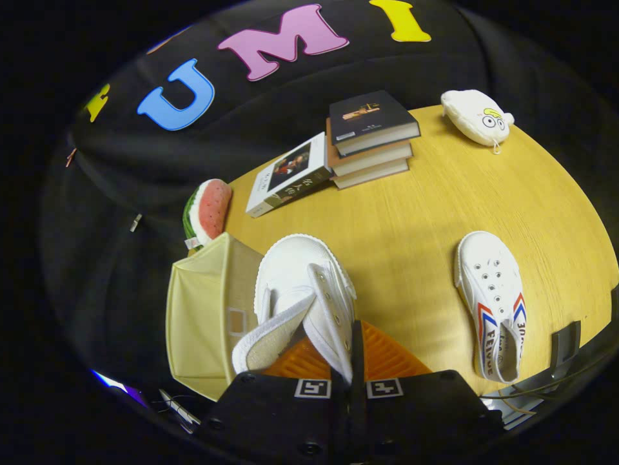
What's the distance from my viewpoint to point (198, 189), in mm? 616 millimeters.
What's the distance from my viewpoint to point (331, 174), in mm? 420 millimeters.
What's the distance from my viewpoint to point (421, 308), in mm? 247 millimeters.
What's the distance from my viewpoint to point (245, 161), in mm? 792 millimeters.
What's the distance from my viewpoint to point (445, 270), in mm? 254 millimeters.
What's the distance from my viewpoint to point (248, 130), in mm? 684 millimeters.
